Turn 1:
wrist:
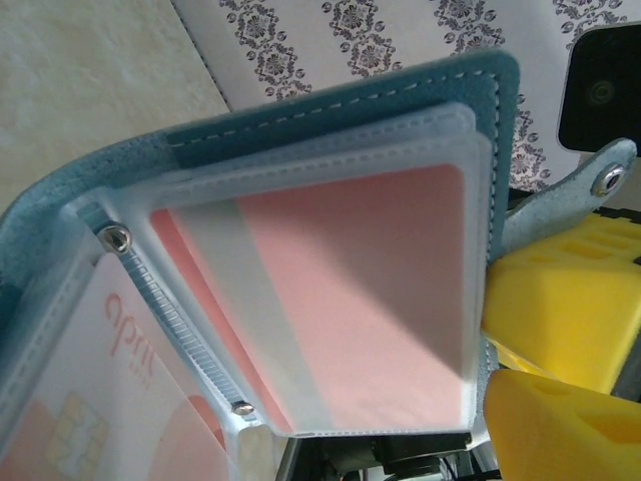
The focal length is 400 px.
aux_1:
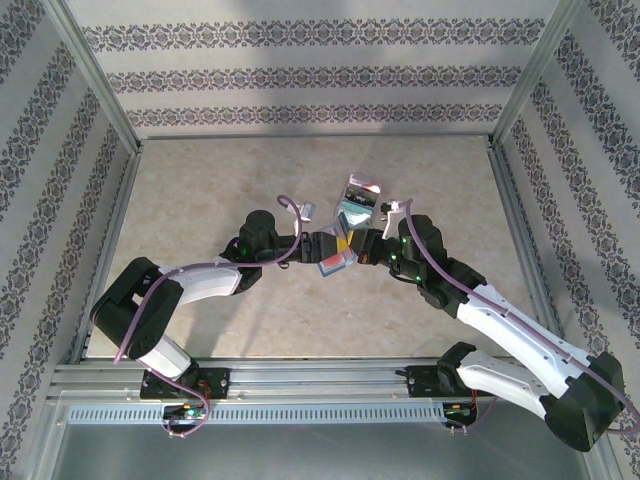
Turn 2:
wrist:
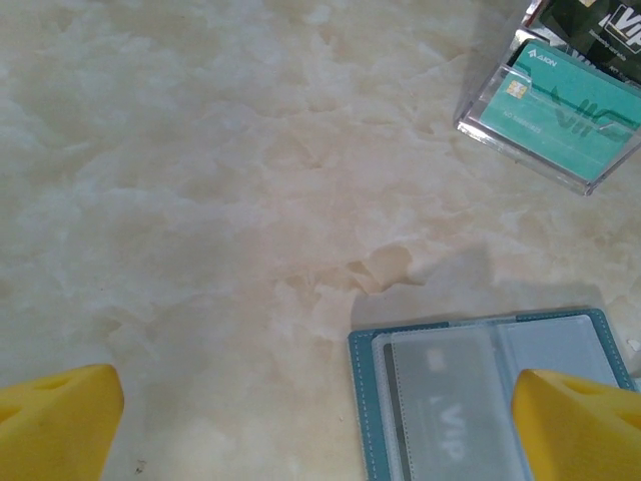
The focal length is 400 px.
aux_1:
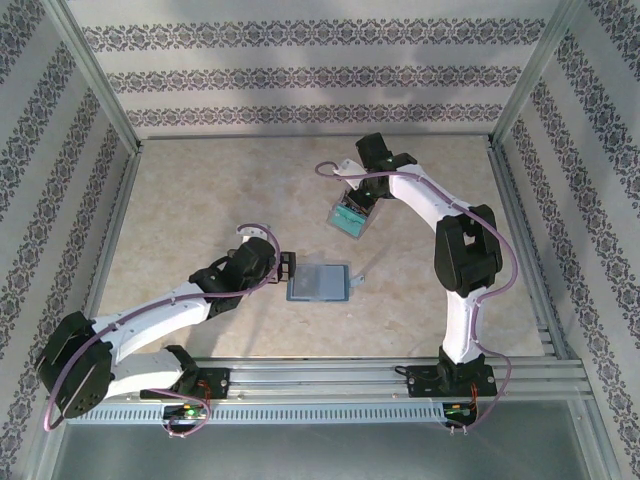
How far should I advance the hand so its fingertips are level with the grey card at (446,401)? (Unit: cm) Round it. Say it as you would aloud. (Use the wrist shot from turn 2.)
seven centimetres

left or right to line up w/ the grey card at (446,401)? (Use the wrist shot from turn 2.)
right

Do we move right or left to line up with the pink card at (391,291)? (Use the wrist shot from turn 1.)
right

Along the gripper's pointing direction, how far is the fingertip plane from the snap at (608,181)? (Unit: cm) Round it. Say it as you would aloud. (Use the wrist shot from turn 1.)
three centimetres

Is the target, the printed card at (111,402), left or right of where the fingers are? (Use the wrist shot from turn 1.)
left

